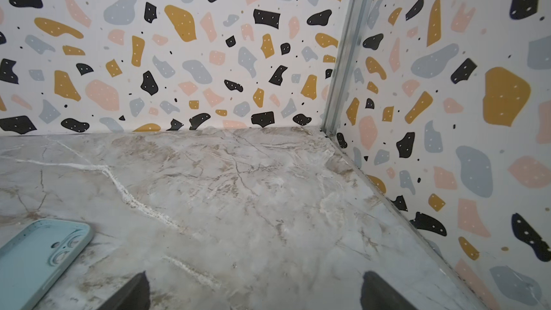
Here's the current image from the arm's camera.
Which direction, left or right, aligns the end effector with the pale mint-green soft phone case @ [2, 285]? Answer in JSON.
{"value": "left"}
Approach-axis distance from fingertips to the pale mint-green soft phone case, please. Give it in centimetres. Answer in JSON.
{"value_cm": 6.3}
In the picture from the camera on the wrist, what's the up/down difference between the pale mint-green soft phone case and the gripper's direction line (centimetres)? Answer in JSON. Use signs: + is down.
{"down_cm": 9.3}
